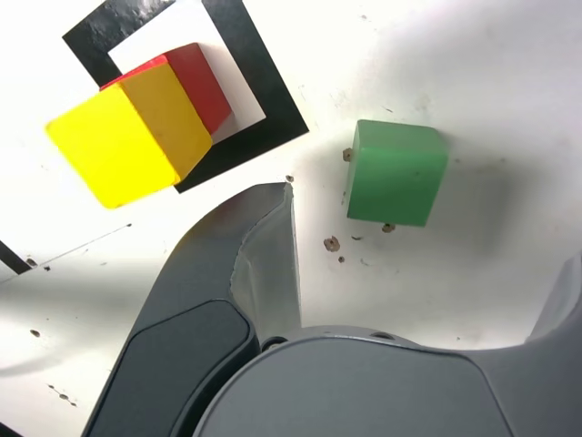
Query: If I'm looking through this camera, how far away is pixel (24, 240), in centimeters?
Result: 28.2
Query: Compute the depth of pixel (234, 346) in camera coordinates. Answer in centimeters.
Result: 6.6
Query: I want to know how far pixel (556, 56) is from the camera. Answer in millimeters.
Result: 165
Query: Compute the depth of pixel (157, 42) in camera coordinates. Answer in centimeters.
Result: 18.6
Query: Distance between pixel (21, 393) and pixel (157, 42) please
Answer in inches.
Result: 18.4
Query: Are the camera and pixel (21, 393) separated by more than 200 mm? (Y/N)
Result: Y
